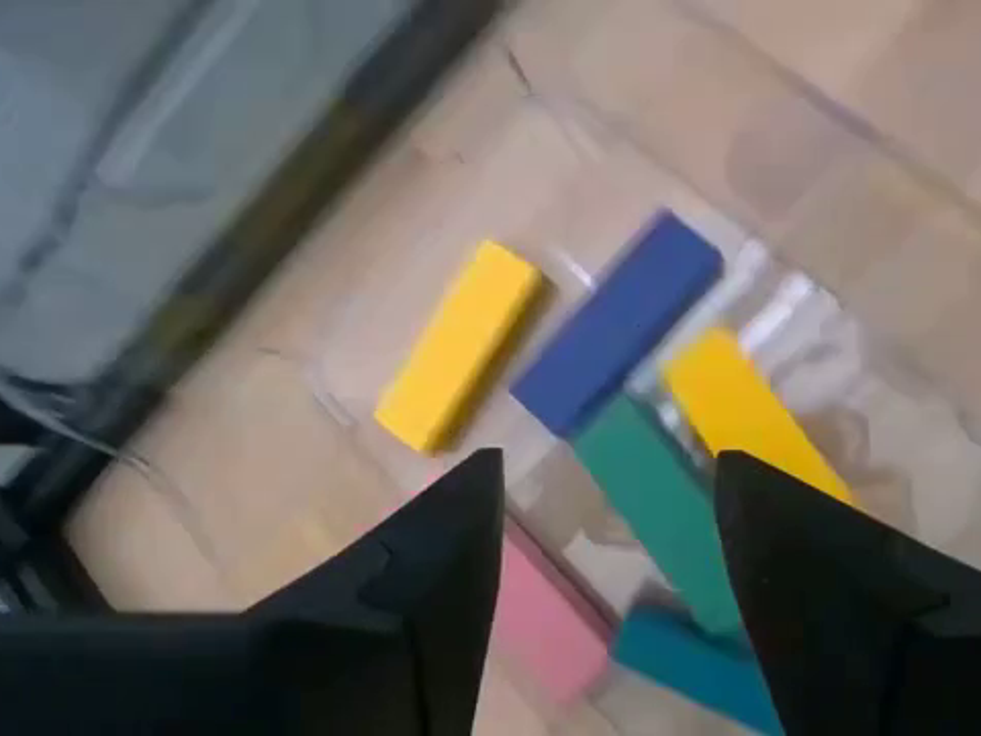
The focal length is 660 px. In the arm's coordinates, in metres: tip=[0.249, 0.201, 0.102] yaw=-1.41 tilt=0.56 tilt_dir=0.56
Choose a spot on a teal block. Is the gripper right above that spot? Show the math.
Teal block: pixel (630, 452)
Where the gripper would land: (655, 485)
Error right in the image: about -0.007 m
Error up in the image: about 0.010 m
Image right, in the arm's axes = (cos(yaw), sin(yaw)) = (cos(-1.41), sin(-1.41)) = (0.160, -0.987)
Image up, in the arm's axes = (-sin(yaw), cos(yaw)) = (0.987, 0.160)
Move = error right * image right + error up * image up = -0.007 * (0.160, -0.987) + 0.010 * (0.987, 0.160) = (0.009, 0.009) m
Goal = tip + move = (0.249, 0.201) + (0.009, 0.009) = (0.258, 0.210) m
Distance to move = sqrt(0.009^2 + 0.009^2) = 0.013 m
Lined up (within 0.02 m)? 0.013 < 0.02, so yes
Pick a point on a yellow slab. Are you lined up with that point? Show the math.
Yellow slab: pixel (493, 289)
Where the gripper would land: (655, 485)
Error right in the image: about -0.050 m
Error up in the image: about 0.064 m
Image right, in the arm's axes = (cos(yaw), sin(yaw)) = (cos(-1.41), sin(-1.41)) = (0.160, -0.987)
Image up, in the arm's axes = (-sin(yaw), cos(yaw)) = (0.987, 0.160)
Move = error right * image right + error up * image up = -0.050 * (0.160, -0.987) + 0.064 * (0.987, 0.160) = (0.055, 0.060) m
Goal = tip + move = (0.249, 0.201) + (0.055, 0.060) = (0.304, 0.261) m
Distance to move = sqrt(0.055^2 + 0.060^2) = 0.081 m
Lined up (within 0.02 m)? 0.081 >= 0.02, so no
